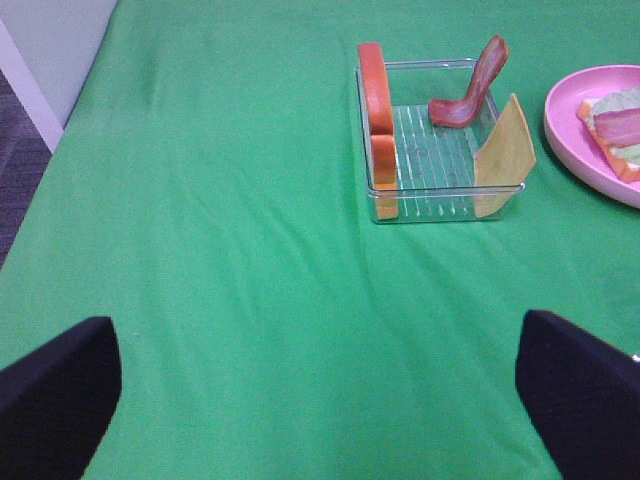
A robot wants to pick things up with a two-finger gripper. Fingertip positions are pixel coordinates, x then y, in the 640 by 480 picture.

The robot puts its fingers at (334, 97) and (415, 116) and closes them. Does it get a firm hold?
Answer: Yes

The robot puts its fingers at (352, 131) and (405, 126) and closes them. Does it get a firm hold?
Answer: Yes

